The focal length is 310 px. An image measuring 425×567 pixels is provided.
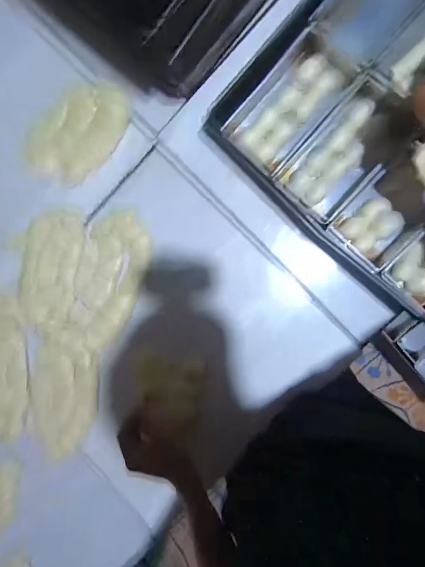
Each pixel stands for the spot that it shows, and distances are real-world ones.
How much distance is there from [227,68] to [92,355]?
548 mm

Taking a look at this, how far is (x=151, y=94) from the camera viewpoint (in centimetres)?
51.6

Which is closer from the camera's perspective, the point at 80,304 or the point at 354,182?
the point at 354,182

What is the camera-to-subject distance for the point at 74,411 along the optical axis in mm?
555

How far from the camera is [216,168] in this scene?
0.54m

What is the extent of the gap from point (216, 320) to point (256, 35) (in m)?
0.49

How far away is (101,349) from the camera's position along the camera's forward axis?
0.55 metres

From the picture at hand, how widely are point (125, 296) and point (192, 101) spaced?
14.00 inches

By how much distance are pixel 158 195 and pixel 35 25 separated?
13.94 inches

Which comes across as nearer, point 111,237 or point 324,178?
point 324,178

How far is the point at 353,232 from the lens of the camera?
0.48m

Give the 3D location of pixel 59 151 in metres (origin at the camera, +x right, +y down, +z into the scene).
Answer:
(-0.275, -0.236, 0.550)

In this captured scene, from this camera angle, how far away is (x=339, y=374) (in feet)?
1.73

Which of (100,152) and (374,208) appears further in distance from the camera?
(100,152)

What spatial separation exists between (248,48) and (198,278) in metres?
0.40

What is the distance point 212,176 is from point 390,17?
41.4cm

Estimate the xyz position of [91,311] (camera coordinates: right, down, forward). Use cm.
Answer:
(-22.1, 5.1, 55.7)

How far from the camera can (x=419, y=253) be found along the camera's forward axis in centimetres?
46.7

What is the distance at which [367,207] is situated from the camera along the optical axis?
48.2cm

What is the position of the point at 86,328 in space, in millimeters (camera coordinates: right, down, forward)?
(-229, 83, 558)

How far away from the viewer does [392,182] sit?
48.9 centimetres
